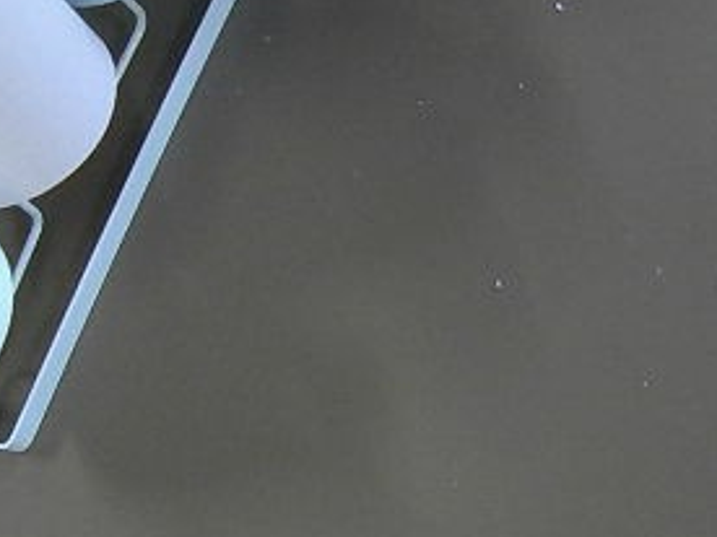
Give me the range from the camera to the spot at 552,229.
I'd say 17.3 inches.

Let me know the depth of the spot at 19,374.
The camera is 18.4 inches from the spot at 19,374.

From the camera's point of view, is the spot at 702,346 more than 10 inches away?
Yep.

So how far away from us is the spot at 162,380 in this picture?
The depth is 18.1 inches.

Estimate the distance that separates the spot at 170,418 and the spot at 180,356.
The distance is about 0.9 inches.

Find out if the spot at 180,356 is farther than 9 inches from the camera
Yep.

